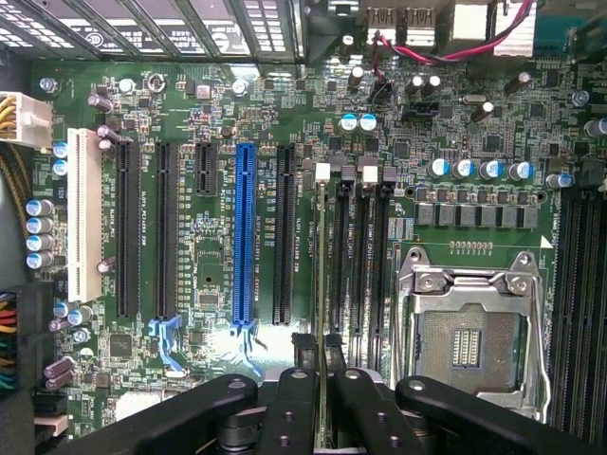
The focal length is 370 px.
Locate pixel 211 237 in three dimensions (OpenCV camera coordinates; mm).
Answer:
(-48, 3, 196)

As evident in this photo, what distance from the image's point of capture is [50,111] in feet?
0.630

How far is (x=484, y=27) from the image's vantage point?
0.159 metres

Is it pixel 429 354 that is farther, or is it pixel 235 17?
pixel 429 354

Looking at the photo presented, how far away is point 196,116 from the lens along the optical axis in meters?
0.192

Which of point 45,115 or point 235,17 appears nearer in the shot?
point 235,17

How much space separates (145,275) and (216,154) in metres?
0.075

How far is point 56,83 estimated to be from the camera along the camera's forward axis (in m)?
0.193

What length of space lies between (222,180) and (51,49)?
104mm

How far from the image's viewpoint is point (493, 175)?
183 mm

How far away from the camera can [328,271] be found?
19.4 cm

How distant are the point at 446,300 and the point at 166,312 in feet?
0.467

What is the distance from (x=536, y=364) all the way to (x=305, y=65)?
0.638ft

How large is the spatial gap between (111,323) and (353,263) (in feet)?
0.440

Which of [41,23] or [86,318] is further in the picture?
[86,318]

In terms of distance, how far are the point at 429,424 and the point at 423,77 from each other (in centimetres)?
15.4

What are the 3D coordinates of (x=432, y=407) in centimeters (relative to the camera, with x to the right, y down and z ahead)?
(3.3, 4.4, 9.4)

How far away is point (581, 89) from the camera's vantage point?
0.186 meters

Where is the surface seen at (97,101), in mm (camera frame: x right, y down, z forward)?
(-102, -64, 183)

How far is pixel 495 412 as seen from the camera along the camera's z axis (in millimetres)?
88

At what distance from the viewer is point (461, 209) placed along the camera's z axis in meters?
0.187
